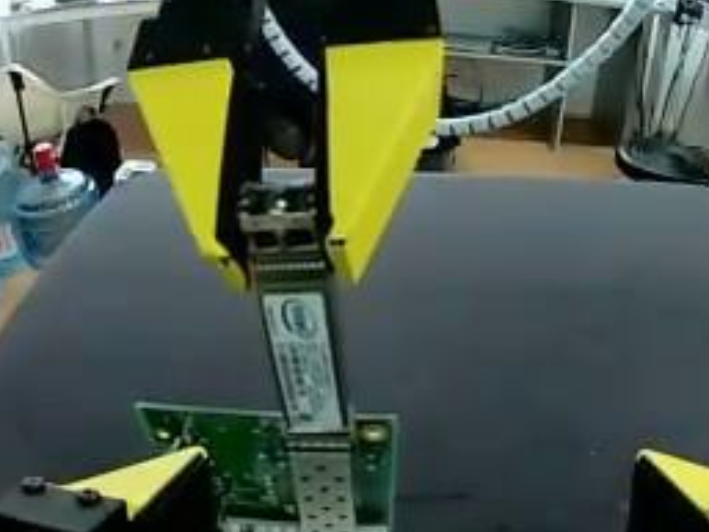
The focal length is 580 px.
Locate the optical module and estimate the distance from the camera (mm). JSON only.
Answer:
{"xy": [302, 356], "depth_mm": 110}

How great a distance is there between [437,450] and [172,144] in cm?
25.2

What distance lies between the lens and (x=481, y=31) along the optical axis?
250.6cm

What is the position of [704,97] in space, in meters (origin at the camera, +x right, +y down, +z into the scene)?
(1.366, -0.663, 1.914)

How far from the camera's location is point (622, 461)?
28.6 centimetres

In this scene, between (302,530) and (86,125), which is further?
(86,125)

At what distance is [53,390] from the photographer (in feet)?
1.108

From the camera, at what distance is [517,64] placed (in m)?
2.538

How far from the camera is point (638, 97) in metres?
2.301

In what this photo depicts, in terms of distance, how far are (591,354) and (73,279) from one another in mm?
398

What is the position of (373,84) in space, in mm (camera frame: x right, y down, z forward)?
(3, -30, 93)

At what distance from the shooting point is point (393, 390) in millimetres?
342

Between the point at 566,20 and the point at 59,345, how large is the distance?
2507 millimetres

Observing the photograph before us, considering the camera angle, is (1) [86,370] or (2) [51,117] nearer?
(1) [86,370]

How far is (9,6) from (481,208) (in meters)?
2.684

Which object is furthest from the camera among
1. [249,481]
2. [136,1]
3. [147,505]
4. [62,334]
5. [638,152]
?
[136,1]

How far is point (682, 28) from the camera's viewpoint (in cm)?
195.1

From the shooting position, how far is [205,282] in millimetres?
433
